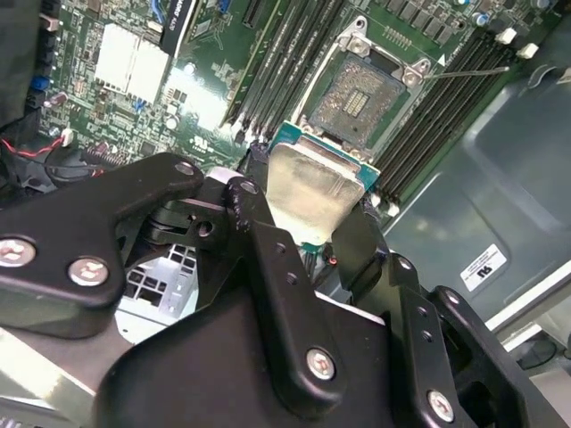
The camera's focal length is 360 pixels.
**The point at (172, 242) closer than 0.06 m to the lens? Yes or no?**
no

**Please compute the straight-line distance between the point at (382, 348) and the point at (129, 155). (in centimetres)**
I get 27.5 cm.

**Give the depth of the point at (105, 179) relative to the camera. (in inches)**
Around 3.2 in.

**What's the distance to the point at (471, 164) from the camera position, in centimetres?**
The point at (471, 164) sits about 26.4 cm away.

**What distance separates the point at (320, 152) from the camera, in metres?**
The point at (320, 152) sits about 0.139 m away.

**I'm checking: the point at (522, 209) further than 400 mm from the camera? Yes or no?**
no

